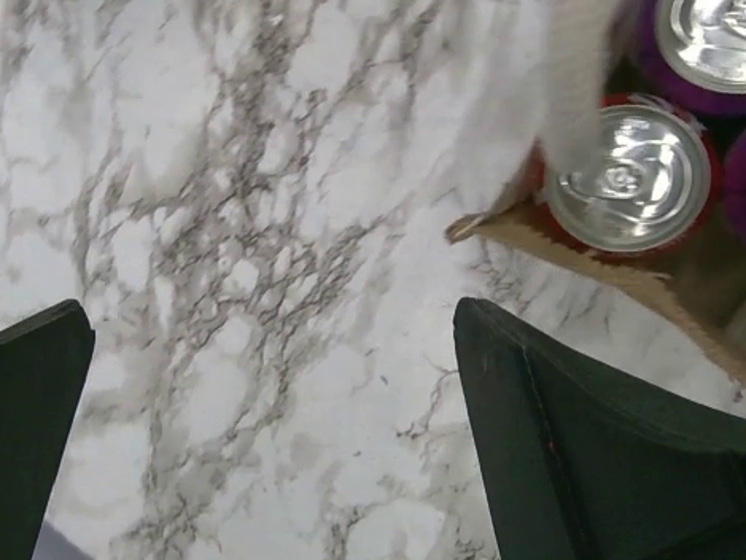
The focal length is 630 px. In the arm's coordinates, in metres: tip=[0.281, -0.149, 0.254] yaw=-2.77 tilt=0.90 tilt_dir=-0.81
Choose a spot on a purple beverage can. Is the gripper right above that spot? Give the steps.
Purple beverage can: at (721, 26)
Spot straight below the gripper: (462, 243)
Offset right in the picture ≈ 0.108 m
Offset up in the picture ≈ 0.085 m
Picture right, in the arm's axes = (cos(yaw), sin(yaw)) = (cos(-2.77), sin(-2.77)) = (-0.932, -0.363)
Picture up, in the arm's axes = (-sin(yaw), cos(yaw)) = (0.363, -0.932)
Move = offset right × picture right + offset up × picture up = 0.108 × (-0.932, -0.363) + 0.085 × (0.363, -0.932) = (-0.070, -0.118) m
New position = tip + move = (0.281, -0.149) + (-0.070, -0.118) = (0.211, -0.267) m
Distance to move = √((-0.070)² + (-0.118)²) = 0.137 m
Lined up (within 0.02 m)? 0.137 ≥ 0.02, so no
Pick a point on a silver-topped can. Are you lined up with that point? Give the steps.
Silver-topped can: at (651, 186)
Spot straight below the gripper: (462, 243)
Offset right in the picture ≈ 0.088 m
Offset up in the picture ≈ 0.030 m
Picture right, in the arm's axes = (cos(yaw), sin(yaw)) = (cos(-2.77), sin(-2.77)) = (-0.932, -0.363)
Picture up, in the arm's axes = (-sin(yaw), cos(yaw)) = (0.363, -0.932)
Move = offset right × picture right + offset up × picture up = 0.088 × (-0.932, -0.363) + 0.030 × (0.363, -0.932) = (-0.071, -0.060) m
New position = tip + move = (0.281, -0.149) + (-0.071, -0.060) = (0.210, -0.209) m
Distance to move = √((-0.071)² + (-0.060)²) = 0.093 m
Lined up (within 0.02 m)? 0.093 ≥ 0.02, so no
